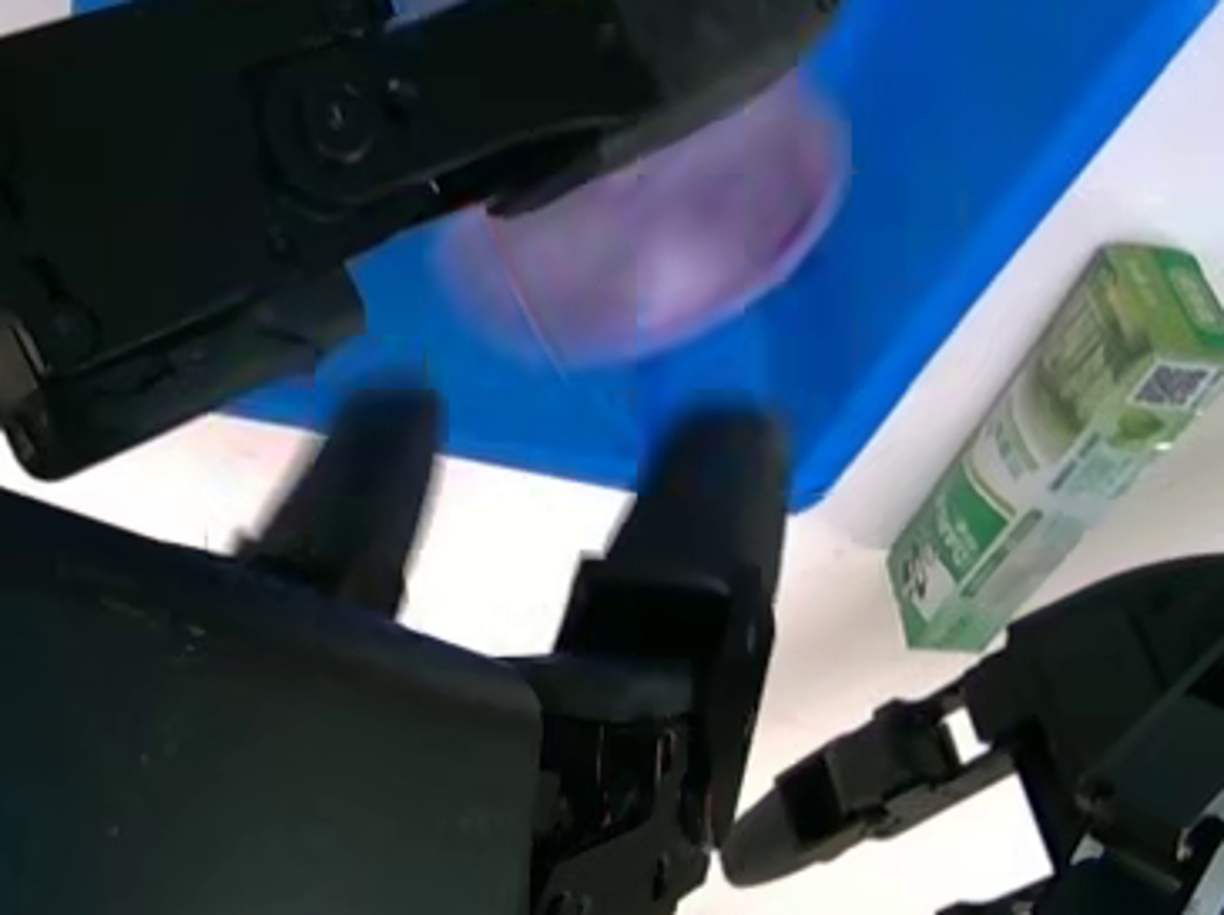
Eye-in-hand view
**Quick check: width of the green box?**
37 millimetres

**What distance separates the green box from the camera?**
294 millimetres

